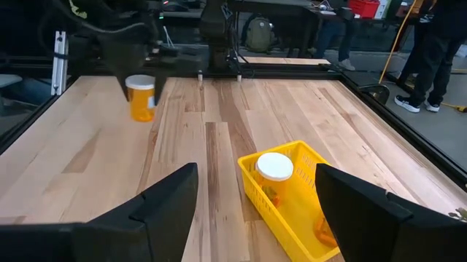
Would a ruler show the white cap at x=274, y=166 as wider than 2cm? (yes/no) yes
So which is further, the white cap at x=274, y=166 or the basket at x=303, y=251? white cap
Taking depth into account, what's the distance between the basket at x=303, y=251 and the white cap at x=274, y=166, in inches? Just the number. 3.9
